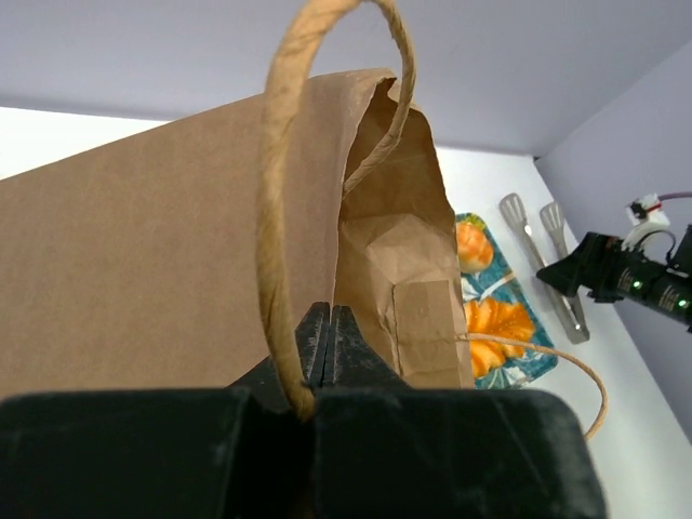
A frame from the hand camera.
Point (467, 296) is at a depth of 60.5 centimeters.
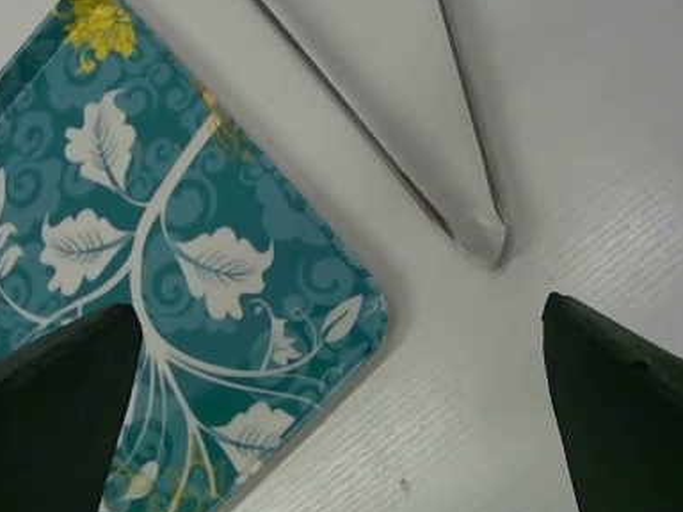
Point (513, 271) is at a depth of 29.3 centimeters.
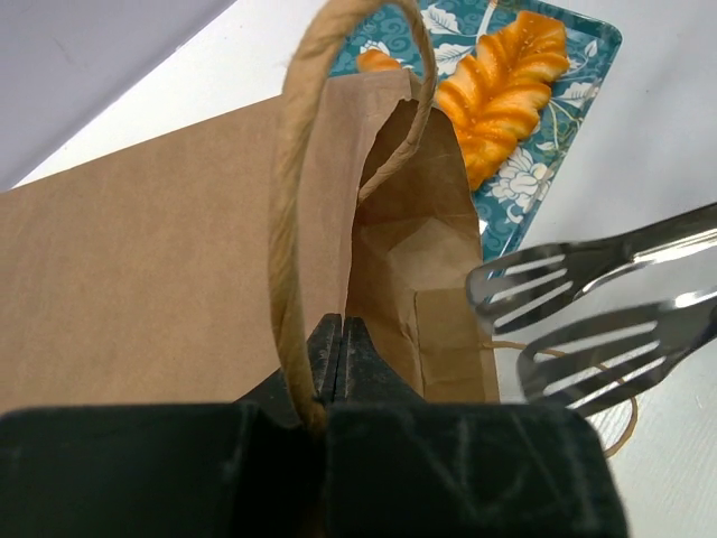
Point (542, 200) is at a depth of 39.4 centimeters.
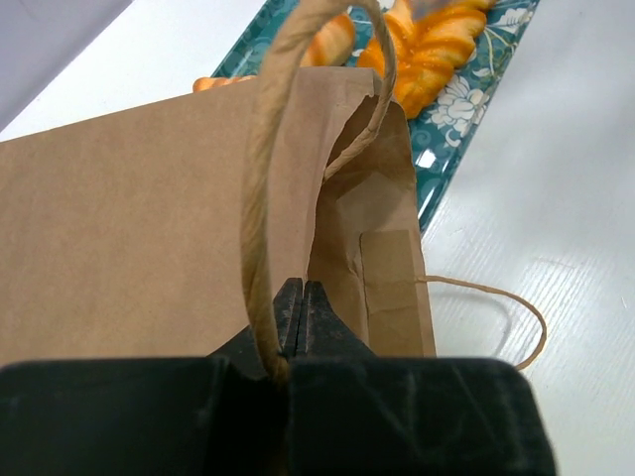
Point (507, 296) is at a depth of 32.0 centimeters.
